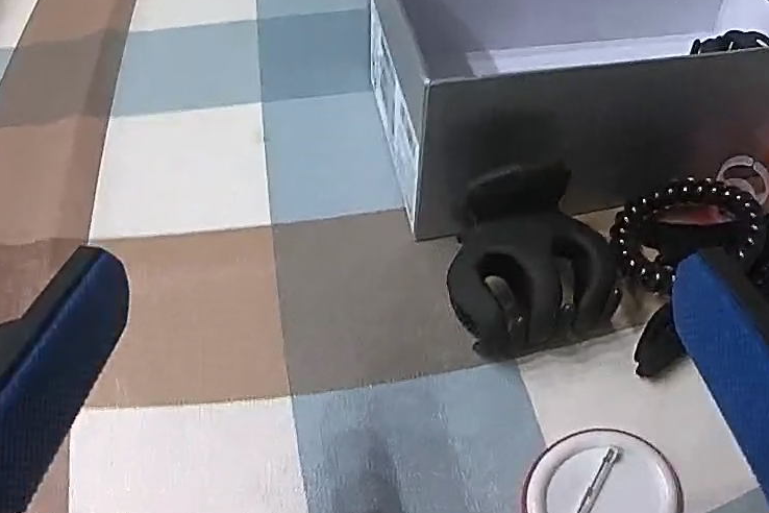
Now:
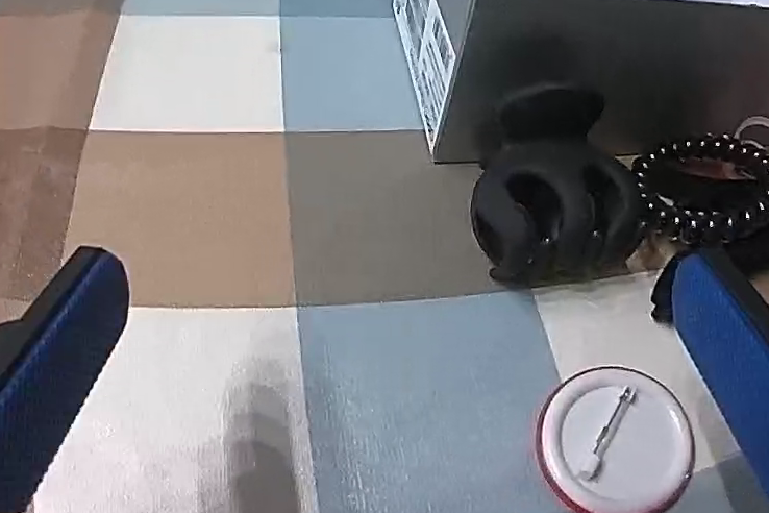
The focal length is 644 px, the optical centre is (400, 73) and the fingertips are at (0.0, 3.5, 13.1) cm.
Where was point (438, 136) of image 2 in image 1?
[415, 216]
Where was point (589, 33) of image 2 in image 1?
[549, 108]
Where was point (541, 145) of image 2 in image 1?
[510, 223]
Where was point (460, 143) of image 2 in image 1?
[437, 220]
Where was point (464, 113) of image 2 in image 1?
[434, 197]
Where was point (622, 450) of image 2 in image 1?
[606, 509]
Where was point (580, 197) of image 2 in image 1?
[550, 273]
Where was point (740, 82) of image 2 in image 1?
[717, 124]
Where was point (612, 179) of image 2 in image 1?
[583, 248]
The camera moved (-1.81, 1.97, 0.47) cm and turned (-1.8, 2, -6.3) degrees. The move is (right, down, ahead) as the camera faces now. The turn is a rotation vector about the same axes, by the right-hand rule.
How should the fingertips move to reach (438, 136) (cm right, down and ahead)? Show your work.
Match in image 1: (415, 216)
Lens distortion: small
Corrected for the turn = (415, 216) rotated by (1.8, -2, 6.3) degrees = (378, 195)
Disparity in x = 378 - 438 = -60 px
Pixels from centre = 378 - 400 = -22 px
Depth = (focal length * move right - pixels from centre * move ahead) / disparity = (644 * (-1.81) - (-22) * 0.47) / (-60) = (-1165.64 - (-10.34)) / (-60) = -1155.3 / (-60) = 19.3 cm
Right of the camera = (x - centre x) * depth / focal length = (438 - 400) * 19.3 / 644 = 1.1 cm
Down from the camera = (y - centre y) * depth / focal length = (136 - 73) * 19.3 / 644 = 1.9 cm
From the fingertips = (right, down, depth) - fingertips = (1.1, 1.9, 19.3) - (0.0, 3.5, 13.1) = (1.1, -1.6, 6.2) cm
Between the fingers? no
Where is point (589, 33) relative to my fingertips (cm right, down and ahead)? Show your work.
Match in image 1: (549, 108)
Lens distortion: small
Corrected for the turn = (549, 108) rotated by (1.8, -2, 6.3) degrees = (522, 102)
Disparity in y = 102 - 33 = 69 px
Pixels from centre = 102 - 73 = 29 px
Depth = (focal length * move down - pixels from centre * move ahead) / disparity = (644 * 1.97 - 29 * 0.47) / 69 = (1268.68 - 13.63) / 69 = 1255.05 / 69 = 18.2 cm
Right of the camera ~ 5.6 cm
Down from the camera ~ -1.2 cm
From the fingertips = (right, down, depth) - fingertips = (5.6, -1.2, 18.2) - (0.0, 3.5, 13.1) = (5.6, -4.7, 5.1) cm
Between the fingers? no
